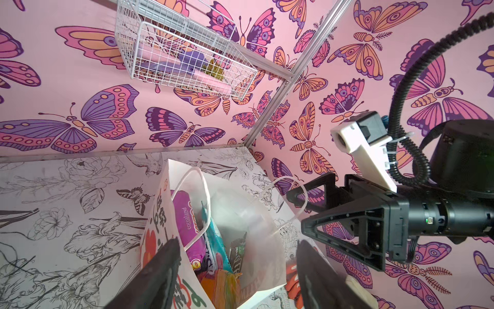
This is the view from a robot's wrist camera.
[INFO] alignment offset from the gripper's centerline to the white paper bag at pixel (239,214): Right: 0.1 cm, down: 17.5 cm.
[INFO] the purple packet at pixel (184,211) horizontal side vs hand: Left.
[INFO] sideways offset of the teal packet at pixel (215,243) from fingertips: Left: 4.1 cm.
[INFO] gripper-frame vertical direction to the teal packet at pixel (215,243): Down.
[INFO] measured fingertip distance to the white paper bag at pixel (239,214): 26.2 cm.
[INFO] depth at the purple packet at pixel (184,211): 29.4 cm.
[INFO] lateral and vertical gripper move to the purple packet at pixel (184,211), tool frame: Left: 9.2 cm, down: 13.1 cm.
